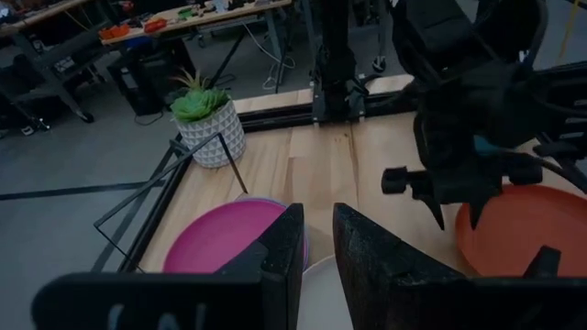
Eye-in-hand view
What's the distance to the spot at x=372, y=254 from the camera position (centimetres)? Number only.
7
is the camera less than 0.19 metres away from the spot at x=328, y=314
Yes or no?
No
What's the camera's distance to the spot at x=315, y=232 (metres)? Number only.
0.50
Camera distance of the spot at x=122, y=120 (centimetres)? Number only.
320
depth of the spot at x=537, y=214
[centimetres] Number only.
43
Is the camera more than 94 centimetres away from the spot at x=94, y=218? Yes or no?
Yes
